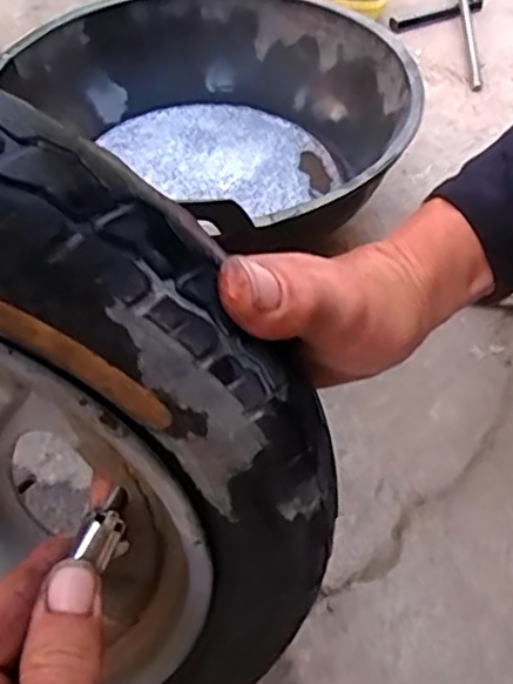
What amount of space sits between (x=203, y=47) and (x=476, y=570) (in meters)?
0.55

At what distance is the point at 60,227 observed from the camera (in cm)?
16.8

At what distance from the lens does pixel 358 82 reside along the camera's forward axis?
682 mm

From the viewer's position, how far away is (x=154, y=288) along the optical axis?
18.3 cm

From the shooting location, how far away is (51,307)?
6.89 inches

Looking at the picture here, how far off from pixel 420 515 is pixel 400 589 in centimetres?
5.6

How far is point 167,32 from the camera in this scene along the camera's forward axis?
0.72 m

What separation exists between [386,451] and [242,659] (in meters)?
0.24

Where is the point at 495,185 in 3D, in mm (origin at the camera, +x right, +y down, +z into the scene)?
(97, -64, 290)

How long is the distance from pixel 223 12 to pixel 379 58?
17.8cm

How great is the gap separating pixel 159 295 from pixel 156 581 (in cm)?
16.1

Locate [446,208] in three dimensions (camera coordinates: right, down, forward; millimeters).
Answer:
(76, -54, 287)

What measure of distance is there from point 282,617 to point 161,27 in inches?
24.09

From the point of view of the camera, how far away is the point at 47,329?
0.589 feet

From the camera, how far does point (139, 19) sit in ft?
2.33

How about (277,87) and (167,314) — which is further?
(277,87)

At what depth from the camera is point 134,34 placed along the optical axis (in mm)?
712

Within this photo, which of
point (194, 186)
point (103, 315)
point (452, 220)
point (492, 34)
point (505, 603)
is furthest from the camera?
point (492, 34)

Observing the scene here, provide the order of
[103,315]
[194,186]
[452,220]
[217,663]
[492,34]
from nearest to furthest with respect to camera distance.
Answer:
[103,315], [452,220], [217,663], [194,186], [492,34]

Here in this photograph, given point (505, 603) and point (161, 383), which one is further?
point (505, 603)

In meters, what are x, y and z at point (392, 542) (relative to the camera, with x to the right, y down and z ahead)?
(0.092, 0.135, 0.490)

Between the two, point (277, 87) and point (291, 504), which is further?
point (277, 87)

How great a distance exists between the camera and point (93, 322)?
0.18 m
